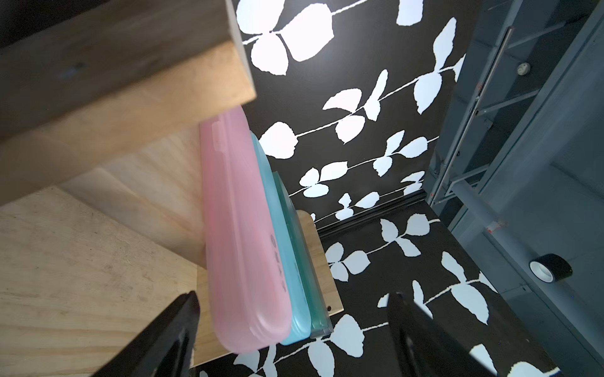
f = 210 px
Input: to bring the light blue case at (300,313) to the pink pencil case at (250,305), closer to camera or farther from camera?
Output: closer
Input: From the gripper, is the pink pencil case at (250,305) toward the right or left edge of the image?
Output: left
